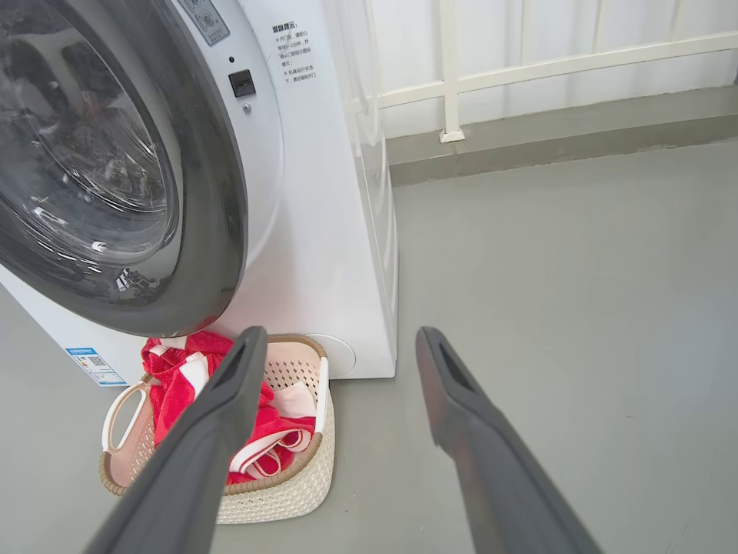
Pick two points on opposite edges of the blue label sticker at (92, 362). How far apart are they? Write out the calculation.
Actual size ≈ 10.4 cm
Opposite edges: (77, 347), (115, 385)
Apparent size = √((115 − 77)² + (385 − 347)²) = 54 px
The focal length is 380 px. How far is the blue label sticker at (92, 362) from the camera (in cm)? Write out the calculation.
Depth = focal length × actual size ÷ apparent size = 380 × 10.4 ÷ 54 = 73.2 cm
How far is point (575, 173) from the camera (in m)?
0.958
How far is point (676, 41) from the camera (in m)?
0.955
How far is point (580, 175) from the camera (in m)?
0.947
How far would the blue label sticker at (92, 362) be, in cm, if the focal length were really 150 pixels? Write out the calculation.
Depth = focal length × actual size ÷ apparent size = 150 × 10.4 ÷ 54 = 28.9 cm
